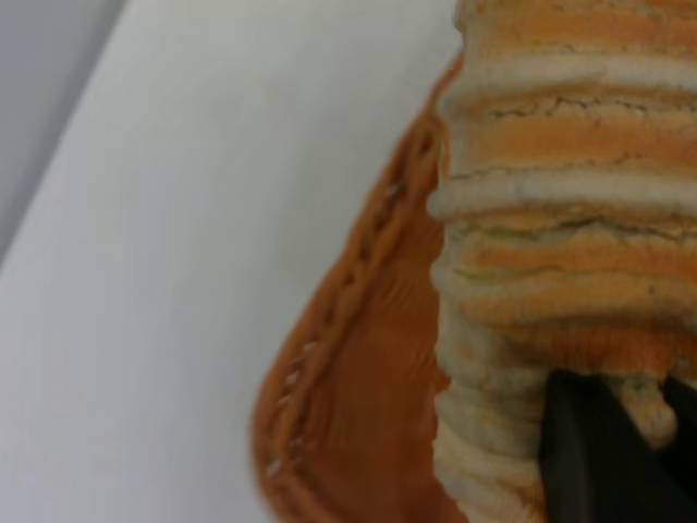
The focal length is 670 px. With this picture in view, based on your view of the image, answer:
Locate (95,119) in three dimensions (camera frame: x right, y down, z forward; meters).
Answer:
(-0.147, -0.085, 0.380)

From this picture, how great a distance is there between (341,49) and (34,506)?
11.03 inches

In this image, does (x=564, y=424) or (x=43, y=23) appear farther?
(x=43, y=23)

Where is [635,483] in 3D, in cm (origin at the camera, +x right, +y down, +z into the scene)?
(3.8, 2.9, 9.1)

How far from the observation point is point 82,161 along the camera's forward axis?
1.244 ft

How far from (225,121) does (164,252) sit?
0.248ft

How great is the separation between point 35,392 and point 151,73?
0.608 feet

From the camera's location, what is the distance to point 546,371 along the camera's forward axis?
0.121 meters

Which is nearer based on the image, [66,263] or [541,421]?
[541,421]

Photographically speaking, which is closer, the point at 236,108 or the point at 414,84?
the point at 414,84

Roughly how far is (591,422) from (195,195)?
0.278 meters

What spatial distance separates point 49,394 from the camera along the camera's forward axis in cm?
35.8

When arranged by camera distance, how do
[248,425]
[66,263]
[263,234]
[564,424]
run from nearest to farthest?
[564,424]
[248,425]
[263,234]
[66,263]

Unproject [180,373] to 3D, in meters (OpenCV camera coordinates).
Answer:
(-0.087, 0.052, 0.333)

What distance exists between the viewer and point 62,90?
39.2 cm

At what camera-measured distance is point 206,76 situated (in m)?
0.360

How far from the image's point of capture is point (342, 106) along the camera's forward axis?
1.073 ft

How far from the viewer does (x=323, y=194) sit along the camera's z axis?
1.072ft

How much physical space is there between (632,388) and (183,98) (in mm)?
305

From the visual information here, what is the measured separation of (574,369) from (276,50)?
0.899 feet

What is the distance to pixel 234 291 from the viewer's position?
33.4cm

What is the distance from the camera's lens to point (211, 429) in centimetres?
32.0

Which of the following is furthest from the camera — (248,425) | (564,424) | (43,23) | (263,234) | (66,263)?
(43,23)
